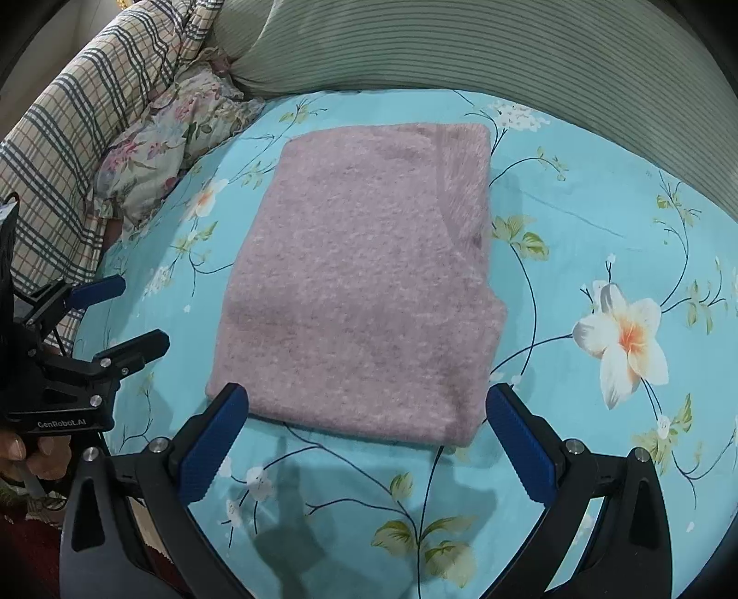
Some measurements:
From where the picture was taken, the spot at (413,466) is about 7.1 inches away.
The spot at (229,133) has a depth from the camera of 18.2 inches.
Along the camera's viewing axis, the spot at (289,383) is 7.8 inches out.
